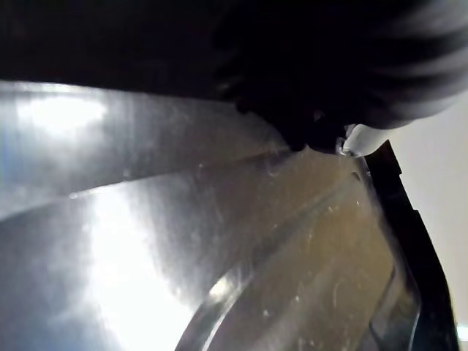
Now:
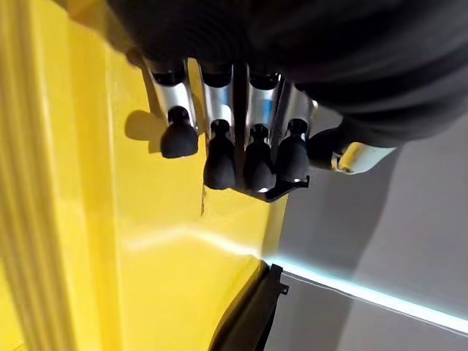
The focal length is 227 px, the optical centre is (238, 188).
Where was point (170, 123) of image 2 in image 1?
on the gripper
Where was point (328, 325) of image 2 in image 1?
out of view
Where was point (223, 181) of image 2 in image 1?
moved
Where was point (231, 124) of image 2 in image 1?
moved
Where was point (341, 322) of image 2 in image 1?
out of view
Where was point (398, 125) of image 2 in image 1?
on the gripper
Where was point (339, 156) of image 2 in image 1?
on the gripper
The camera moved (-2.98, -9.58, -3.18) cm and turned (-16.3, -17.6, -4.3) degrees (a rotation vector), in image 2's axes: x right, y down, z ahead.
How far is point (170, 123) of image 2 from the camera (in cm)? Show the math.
Match in image 1: it moves with the camera, so can't triangulate
Depth by eye ≈ 10.4 cm
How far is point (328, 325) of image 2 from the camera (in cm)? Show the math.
Match in image 1: out of view, so can't triangulate
Depth by eye ≈ 89.3 cm
